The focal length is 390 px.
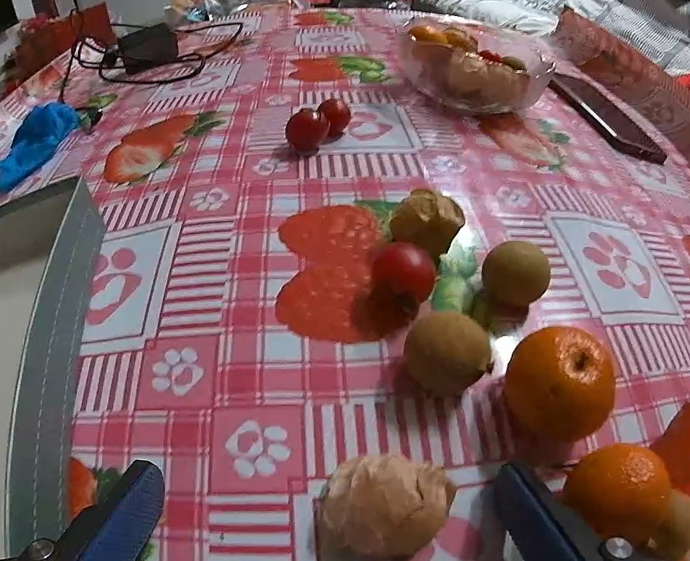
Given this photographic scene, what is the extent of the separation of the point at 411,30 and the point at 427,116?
8.0cm

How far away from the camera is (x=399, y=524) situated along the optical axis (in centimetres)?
7.8

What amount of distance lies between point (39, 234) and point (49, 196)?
2.3 cm

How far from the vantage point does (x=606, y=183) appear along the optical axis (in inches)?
8.67

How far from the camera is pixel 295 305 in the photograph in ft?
0.47

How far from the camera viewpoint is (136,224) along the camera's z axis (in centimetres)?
17.6

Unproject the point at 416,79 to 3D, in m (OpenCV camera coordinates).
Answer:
(0.053, -0.152, 0.264)

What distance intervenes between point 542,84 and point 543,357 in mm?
242

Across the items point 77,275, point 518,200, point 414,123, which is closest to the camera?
point 77,275

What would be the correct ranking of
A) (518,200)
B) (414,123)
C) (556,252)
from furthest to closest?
1. (414,123)
2. (518,200)
3. (556,252)

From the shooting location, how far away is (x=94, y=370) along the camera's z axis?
12.3 cm

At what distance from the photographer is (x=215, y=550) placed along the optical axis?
0.09 metres

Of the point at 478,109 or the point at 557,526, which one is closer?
the point at 557,526

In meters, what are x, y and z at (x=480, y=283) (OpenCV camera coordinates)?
(0.055, 0.000, 0.153)

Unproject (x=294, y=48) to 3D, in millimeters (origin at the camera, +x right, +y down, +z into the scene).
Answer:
(-48, -246, 360)

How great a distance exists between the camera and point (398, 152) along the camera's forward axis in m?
0.21

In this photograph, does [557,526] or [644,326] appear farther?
[644,326]

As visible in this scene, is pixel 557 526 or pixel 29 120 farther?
pixel 29 120

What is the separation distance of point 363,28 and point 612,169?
347 mm

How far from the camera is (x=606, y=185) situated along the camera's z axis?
218mm

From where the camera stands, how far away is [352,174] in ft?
0.65

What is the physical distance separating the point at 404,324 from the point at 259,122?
0.573 feet

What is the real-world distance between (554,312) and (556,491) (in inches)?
2.86
